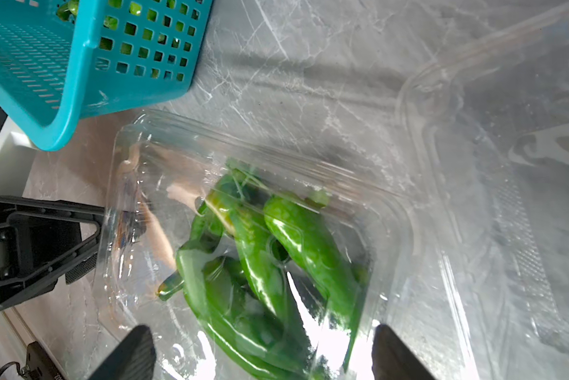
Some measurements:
Looking at the picture, what's the actual width of the pepper at (297, 227)? Reply in plain English.
Answer: Something like 2.1 centimetres.
As seen in the photo, which lies farther from the camera: the teal basket at (139, 55) or the pepper at (297, 227)? Reply in plain English.
Answer: I'd go with the teal basket.
